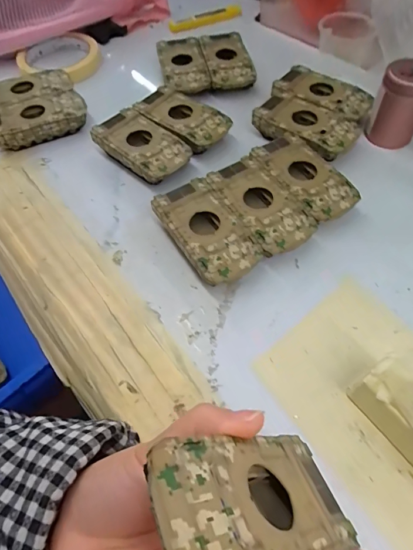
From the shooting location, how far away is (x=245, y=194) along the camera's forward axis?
0.313 meters

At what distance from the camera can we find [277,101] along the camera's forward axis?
1.236 ft

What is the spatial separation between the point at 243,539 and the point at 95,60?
1.677 feet

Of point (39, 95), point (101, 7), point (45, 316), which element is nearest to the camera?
point (45, 316)

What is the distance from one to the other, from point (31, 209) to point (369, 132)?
32.9 centimetres

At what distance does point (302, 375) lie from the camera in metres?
0.250

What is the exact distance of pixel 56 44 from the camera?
0.482 metres

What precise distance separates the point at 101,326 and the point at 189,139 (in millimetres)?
196

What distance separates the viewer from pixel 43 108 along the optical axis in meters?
0.398

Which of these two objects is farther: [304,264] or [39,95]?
[39,95]

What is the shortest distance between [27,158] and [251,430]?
1.155 feet

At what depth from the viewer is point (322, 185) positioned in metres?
0.315

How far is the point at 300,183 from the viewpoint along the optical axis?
1.046 ft

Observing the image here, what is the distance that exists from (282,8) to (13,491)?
0.602m

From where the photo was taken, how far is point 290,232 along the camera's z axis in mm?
293

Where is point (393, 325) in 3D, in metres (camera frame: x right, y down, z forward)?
(0.133, 0.036, 0.270)

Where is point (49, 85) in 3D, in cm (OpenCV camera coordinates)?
(-16.9, -20.5, 40.9)

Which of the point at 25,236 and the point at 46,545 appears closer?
the point at 46,545

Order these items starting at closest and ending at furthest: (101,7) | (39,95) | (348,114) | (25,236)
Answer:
1. (25,236)
2. (348,114)
3. (39,95)
4. (101,7)

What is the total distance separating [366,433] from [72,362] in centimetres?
19.8

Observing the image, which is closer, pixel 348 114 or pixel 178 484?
pixel 178 484

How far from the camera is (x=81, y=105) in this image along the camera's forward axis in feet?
1.281

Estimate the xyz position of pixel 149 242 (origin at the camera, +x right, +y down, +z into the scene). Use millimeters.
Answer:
(-48, -28, 321)
